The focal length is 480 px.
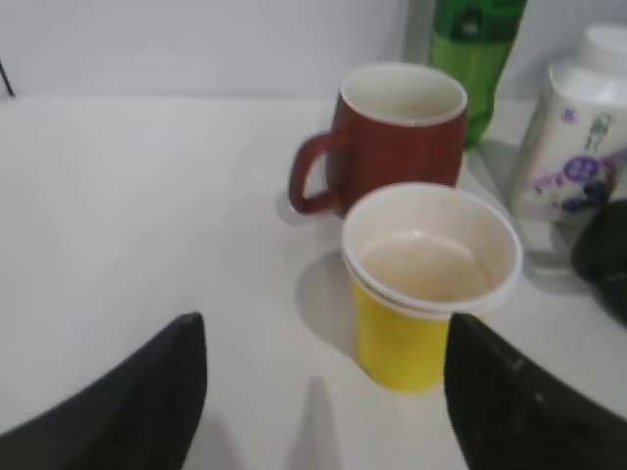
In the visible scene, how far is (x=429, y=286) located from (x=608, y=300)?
0.397 ft

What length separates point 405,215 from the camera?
9.05 inches

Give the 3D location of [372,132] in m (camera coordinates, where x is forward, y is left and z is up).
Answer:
(0.272, -0.033, 0.049)

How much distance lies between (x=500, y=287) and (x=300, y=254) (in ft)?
0.46

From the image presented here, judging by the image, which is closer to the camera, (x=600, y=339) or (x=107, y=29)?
(x=600, y=339)

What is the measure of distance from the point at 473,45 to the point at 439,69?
30 mm

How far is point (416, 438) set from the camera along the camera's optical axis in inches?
8.50

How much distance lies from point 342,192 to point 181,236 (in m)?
0.11

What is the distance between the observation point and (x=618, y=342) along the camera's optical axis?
0.25 metres

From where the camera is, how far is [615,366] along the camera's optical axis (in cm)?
24.4

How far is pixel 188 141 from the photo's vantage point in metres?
0.39

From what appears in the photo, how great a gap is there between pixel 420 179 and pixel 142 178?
0.664ft

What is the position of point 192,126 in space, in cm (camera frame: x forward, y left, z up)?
(41.1, 10.3, 7.9)

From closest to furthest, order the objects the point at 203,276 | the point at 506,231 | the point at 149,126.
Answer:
the point at 506,231 → the point at 203,276 → the point at 149,126

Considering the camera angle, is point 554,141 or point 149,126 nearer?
point 554,141

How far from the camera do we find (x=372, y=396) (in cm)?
23.0

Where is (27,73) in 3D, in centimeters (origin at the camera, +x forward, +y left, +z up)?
(44.7, 26.2, 13.3)

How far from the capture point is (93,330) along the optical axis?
0.843 feet

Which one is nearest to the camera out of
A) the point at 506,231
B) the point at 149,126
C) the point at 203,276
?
the point at 506,231

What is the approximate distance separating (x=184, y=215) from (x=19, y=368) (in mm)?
128

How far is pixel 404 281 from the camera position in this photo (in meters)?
0.22

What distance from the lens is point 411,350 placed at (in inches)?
7.94

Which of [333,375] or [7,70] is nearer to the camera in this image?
[333,375]
